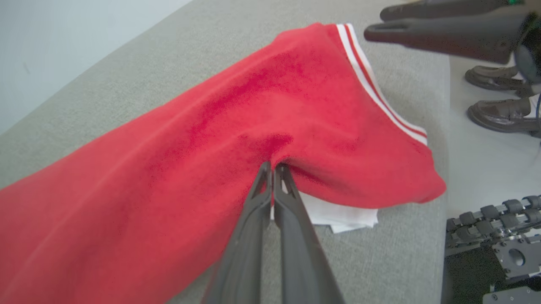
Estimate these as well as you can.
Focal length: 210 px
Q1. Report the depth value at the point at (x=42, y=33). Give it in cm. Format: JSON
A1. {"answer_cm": 32.9}

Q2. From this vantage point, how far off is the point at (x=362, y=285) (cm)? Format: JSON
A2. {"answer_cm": 12.8}

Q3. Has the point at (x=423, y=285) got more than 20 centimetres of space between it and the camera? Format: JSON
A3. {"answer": false}

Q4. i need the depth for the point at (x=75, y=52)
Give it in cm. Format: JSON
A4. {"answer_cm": 37.6}

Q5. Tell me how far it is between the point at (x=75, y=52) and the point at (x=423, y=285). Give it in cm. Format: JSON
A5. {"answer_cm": 59.6}

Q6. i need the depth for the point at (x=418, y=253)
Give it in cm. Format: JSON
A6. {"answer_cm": 13.7}

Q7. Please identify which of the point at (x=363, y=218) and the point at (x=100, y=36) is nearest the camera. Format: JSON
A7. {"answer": "point at (x=363, y=218)"}

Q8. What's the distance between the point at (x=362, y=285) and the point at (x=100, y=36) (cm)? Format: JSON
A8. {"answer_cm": 57.1}

